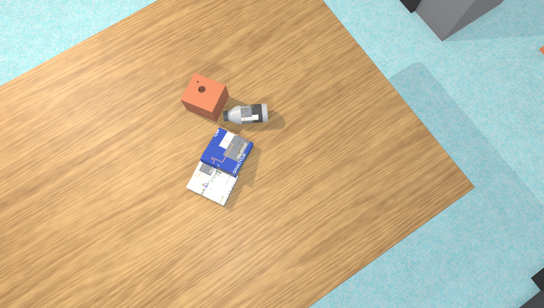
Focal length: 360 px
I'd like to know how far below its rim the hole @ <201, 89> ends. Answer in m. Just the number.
0.020

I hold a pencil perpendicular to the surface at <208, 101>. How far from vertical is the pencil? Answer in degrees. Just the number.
0

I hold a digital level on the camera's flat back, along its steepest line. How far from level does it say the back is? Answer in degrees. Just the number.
15

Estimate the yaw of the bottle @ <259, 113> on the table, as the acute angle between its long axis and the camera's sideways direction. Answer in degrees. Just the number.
5

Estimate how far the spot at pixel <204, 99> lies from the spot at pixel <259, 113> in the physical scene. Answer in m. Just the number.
0.157

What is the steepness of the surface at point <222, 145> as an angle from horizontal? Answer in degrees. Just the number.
12

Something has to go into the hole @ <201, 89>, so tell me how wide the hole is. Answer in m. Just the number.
0.021

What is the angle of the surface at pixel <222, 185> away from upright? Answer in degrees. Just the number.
90

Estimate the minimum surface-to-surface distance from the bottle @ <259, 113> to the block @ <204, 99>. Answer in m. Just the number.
0.013

